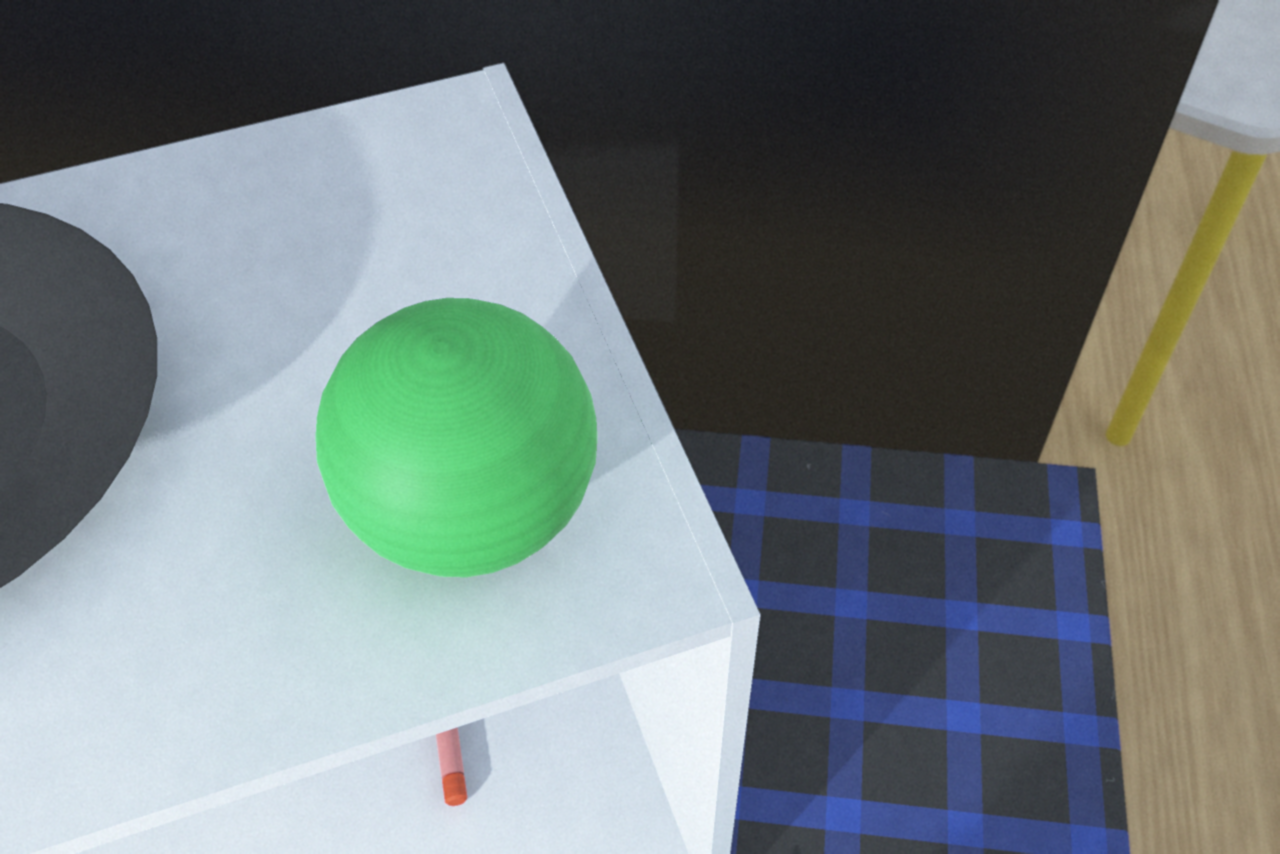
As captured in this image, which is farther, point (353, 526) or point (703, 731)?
point (703, 731)

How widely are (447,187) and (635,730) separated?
0.24 metres

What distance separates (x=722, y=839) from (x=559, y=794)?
9.5cm

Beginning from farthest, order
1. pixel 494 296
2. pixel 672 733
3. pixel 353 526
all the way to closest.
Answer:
pixel 672 733, pixel 494 296, pixel 353 526

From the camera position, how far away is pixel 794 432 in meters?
0.81

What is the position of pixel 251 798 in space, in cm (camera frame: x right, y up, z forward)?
(-15.2, -14.5, 53.3)

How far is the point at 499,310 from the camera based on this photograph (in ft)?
1.04

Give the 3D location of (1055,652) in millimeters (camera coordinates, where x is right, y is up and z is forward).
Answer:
(175, -95, 575)

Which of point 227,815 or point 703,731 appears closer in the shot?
point 703,731

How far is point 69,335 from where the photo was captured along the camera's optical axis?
0.38m

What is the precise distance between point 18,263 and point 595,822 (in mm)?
289

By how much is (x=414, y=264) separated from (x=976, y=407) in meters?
0.45

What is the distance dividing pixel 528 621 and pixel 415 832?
226 mm

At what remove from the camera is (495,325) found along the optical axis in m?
0.31

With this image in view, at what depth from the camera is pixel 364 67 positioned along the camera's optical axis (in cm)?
62.9

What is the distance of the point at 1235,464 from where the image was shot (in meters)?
1.51

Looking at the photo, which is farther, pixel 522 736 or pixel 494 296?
pixel 522 736

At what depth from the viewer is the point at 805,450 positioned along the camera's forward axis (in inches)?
25.11

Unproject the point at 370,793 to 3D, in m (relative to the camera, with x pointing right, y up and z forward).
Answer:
(-0.105, -0.143, 0.534)

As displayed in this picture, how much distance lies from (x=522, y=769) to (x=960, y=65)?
34.7 cm

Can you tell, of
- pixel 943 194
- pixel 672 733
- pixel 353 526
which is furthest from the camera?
pixel 943 194

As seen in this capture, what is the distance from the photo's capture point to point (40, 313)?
0.39m

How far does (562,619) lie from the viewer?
335mm
